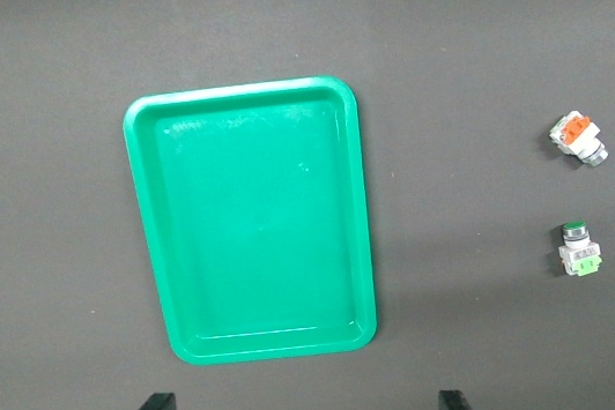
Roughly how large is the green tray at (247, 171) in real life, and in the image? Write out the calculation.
Physical size: about 32.8 cm
Edges: (236, 86), (267, 357)
Apparent size = sqrt((267 - 236)^2 + (357 - 86)^2) = 273 px
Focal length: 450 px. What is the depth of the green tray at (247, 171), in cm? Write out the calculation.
Distance from the camera = focal length * physical size / apparent size = 450 * 32.8 / 273 = 54.1 cm
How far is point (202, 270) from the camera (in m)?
0.570
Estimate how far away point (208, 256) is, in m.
0.565
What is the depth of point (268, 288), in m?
0.576
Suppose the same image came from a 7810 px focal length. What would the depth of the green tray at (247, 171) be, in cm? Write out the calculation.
Distance from the camera = focal length * physical size / apparent size = 7810 * 32.8 / 273 = 938.3 cm
